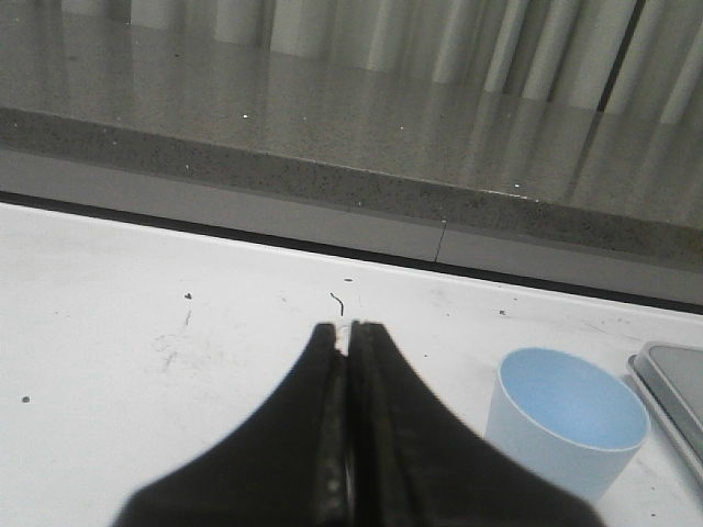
Depth estimate for pixel x=542, y=309, please. I need it in centimeters. A rough figure will do. Tell me briefly.
The picture puts pixel x=542, y=309 at a depth of 53 centimeters.
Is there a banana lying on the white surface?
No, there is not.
So how far away from us is the grey ledge seen at x=331, y=175 in this picture? I need it in centimeters. A rough figure will do. Use a full sentence.
Looking through the camera, the grey ledge seen at x=331, y=175 is about 51 centimeters away.
How far does pixel x=542, y=309 sit from the grey ledge seen at x=331, y=175? I need it in centimeters. A rough figure will do. Use a full sentence.
Measured in 3D, the distance from the grey ledge seen at x=331, y=175 to pixel x=542, y=309 is 24 centimeters.
Tell me the distance between the camera and pixel x=439, y=178. I need it in centimeters. A rough figure will do. Tell me briefly.
Pixel x=439, y=178 lies at roughly 52 centimeters from the camera.
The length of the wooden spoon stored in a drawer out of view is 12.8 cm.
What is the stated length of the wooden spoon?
The stated length of the wooden spoon is 12.8 cm.
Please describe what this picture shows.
The picture shows dark gripper fingers above a white surface with a few small dark specks, a light blue cup and part of a grey object at the right, and a speckled grey-brown ledge behind.
